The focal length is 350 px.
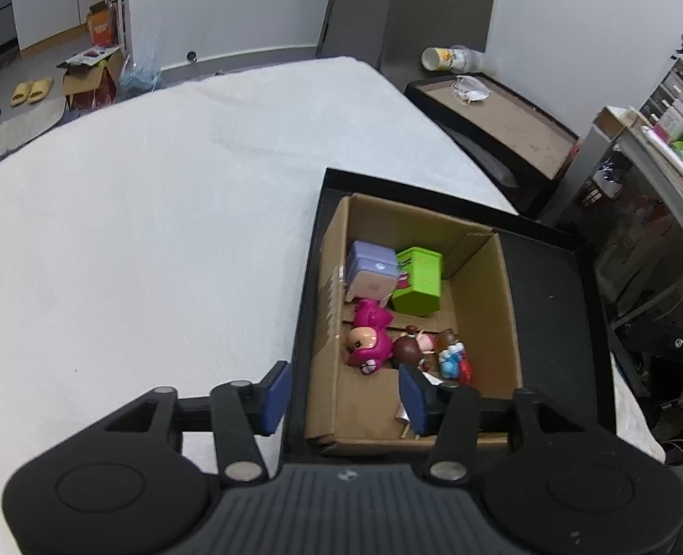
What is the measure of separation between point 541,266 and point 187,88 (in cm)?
62.5

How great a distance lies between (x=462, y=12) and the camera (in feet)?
2.287

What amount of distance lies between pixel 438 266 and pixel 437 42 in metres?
0.737

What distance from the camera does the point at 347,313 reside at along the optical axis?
32.6 centimetres

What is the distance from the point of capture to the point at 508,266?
418mm

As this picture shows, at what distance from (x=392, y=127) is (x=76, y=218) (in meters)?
0.478

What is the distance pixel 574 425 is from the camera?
69 mm

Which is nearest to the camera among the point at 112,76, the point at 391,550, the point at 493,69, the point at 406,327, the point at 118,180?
the point at 391,550

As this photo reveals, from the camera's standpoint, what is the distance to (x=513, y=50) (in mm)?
759

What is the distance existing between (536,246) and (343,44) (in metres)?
1.375

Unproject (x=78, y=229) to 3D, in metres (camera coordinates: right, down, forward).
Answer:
(-0.309, -0.059, 0.325)

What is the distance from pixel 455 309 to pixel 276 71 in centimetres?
52.1

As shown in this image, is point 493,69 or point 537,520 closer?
point 537,520

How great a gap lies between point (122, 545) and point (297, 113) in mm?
551

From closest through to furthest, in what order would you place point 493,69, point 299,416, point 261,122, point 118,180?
point 299,416
point 118,180
point 261,122
point 493,69

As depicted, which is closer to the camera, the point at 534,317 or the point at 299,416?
the point at 299,416

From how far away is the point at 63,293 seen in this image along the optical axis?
28.5cm

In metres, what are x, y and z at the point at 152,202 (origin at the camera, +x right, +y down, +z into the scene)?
(-0.223, -0.090, 0.364)

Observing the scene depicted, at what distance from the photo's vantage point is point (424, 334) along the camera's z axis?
1.045 feet

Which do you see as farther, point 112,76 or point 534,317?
point 112,76

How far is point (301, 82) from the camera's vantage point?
0.553 meters

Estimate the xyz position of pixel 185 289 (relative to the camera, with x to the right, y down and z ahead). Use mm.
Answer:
(-153, 11, 320)

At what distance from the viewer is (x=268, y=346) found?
0.310m
